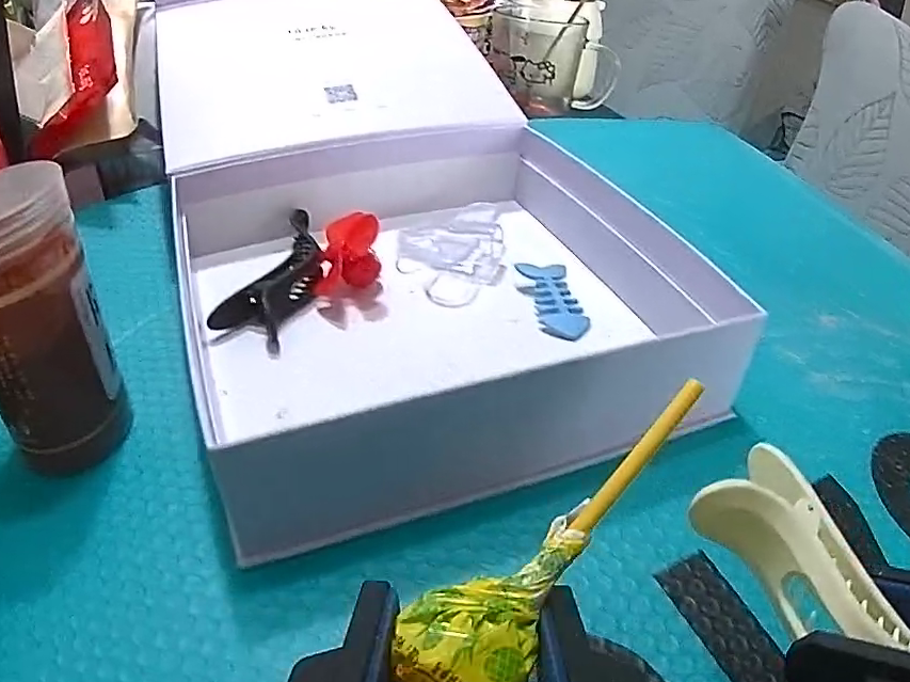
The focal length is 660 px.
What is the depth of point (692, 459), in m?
0.26
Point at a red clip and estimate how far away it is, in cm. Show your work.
Pixel: (352, 266)
Endpoints: (348, 213), (348, 288)
Span in pixels = 288 - 213 = 75 px
Real span ≈ 3.8 cm
Distance = focal length × real span / span in pixels = 660 × 3.8 / 75 = 33.4 cm
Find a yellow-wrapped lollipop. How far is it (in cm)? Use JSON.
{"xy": [464, 651], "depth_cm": 10.0}
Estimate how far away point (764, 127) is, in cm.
179.9
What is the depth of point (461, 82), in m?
0.39
